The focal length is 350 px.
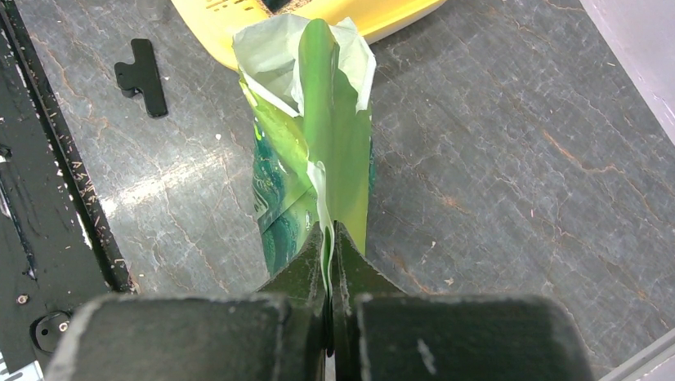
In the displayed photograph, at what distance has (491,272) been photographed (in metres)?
0.427

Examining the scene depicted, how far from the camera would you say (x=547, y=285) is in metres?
0.432

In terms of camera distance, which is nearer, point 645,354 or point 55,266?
point 55,266

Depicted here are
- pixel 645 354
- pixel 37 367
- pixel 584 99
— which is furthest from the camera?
pixel 584 99

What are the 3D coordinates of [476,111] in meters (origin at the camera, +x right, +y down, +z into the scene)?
(0.183, -0.105, 0.465)

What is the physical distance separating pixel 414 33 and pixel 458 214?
250 millimetres

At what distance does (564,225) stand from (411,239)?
0.667 ft

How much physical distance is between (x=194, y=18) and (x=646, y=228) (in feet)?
1.981

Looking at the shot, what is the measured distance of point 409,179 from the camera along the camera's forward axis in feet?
1.435

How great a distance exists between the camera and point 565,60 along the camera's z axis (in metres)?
0.494

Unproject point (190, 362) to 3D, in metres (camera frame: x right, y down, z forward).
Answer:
(-0.013, 0.015, 0.030)

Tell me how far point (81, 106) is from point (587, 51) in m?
0.675

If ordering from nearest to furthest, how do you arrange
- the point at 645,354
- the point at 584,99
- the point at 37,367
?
the point at 37,367 < the point at 645,354 < the point at 584,99

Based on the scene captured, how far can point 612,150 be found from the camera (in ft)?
1.565

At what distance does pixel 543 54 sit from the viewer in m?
0.493

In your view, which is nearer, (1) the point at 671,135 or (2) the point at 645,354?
(2) the point at 645,354

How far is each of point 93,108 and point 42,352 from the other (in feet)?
0.883

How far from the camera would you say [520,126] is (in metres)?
0.468

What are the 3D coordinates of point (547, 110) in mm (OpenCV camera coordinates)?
(286, -109, 477)

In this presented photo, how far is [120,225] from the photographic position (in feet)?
1.280

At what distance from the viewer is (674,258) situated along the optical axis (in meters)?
0.458

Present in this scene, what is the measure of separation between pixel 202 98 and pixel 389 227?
276 millimetres

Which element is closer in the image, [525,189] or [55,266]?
[55,266]
